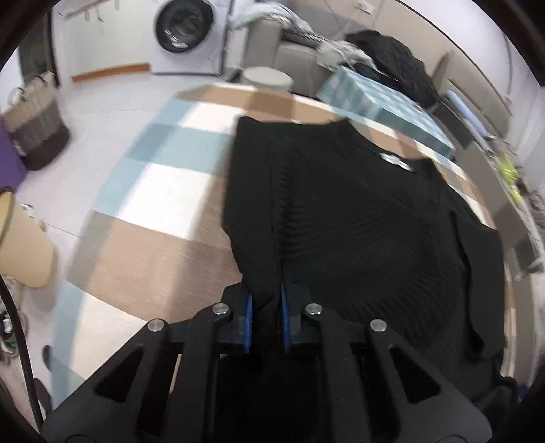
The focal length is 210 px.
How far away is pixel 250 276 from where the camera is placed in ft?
0.337

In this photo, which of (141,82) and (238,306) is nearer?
(238,306)

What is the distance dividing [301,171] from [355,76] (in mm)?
1114

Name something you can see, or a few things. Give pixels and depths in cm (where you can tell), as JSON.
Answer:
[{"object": "checked cloth", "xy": [153, 190], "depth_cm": 16.0}, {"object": "black ribbed sweater", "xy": [358, 211], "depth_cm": 17.0}, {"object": "woven basket", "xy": [37, 125]}]

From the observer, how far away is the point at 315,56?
103.9 centimetres

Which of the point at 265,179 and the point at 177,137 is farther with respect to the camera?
the point at 177,137

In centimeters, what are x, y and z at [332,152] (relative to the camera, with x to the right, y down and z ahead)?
(7.2, -6.6, 21.0)

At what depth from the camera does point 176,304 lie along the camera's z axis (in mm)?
118

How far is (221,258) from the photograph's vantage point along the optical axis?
0.141 meters

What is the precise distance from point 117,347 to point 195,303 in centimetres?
6.5

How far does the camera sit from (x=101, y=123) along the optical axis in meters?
0.924

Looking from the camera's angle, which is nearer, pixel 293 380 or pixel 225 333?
pixel 225 333

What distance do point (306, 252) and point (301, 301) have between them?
0.199 feet

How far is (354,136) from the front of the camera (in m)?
0.242

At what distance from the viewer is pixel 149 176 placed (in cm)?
16.7

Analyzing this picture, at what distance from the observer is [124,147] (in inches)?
33.32

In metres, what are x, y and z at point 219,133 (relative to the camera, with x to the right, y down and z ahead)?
(-0.049, -0.089, 0.214)

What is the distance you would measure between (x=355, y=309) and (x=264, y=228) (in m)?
0.083
